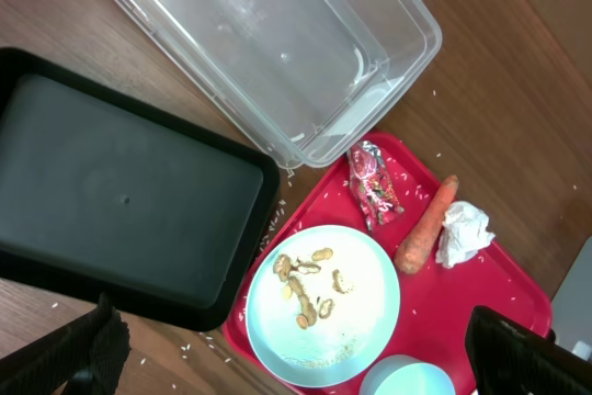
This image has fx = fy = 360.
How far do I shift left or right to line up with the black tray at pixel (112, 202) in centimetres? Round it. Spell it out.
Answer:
Eighteen centimetres to the left
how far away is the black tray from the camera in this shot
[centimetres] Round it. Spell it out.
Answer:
Thirty-five centimetres
